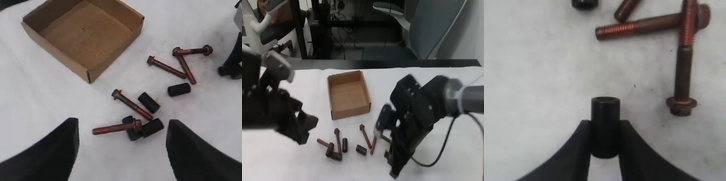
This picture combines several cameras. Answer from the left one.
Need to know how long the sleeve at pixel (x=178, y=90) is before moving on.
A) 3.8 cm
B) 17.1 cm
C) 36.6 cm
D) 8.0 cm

A

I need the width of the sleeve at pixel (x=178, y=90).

1.7 cm

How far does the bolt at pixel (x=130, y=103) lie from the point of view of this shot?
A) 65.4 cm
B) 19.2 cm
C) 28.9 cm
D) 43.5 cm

C

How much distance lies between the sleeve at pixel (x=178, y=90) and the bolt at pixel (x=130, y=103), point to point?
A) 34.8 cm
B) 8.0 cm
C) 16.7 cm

B

